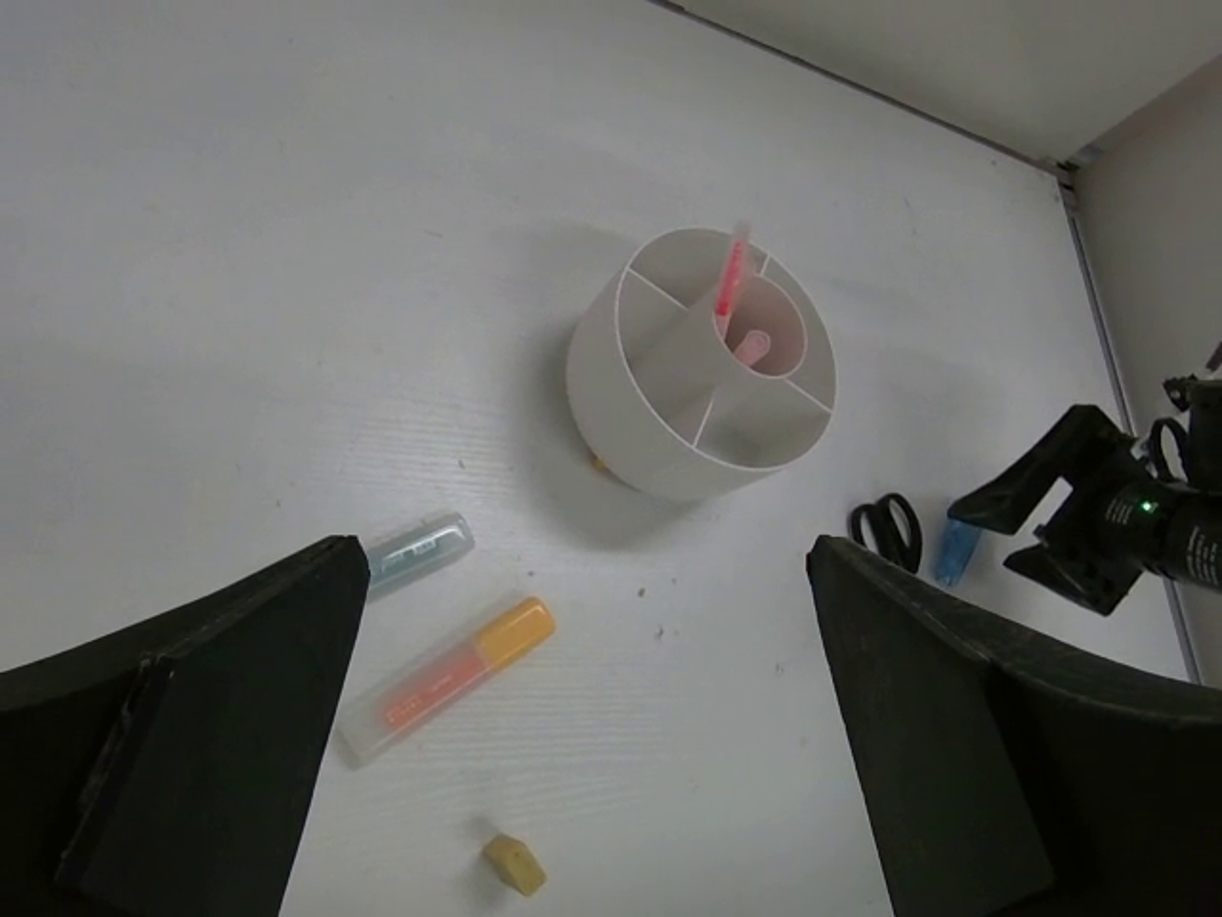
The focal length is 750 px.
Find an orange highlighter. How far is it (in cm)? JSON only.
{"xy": [449, 669], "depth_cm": 37.6}
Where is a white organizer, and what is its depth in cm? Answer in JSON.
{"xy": [707, 363], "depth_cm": 39.3}
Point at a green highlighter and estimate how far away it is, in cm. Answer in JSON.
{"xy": [411, 551], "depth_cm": 38.5}
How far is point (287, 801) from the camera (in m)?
0.115
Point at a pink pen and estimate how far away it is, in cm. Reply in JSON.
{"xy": [730, 277], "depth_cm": 36.6}
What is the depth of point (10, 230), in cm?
35.3
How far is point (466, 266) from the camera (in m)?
0.461
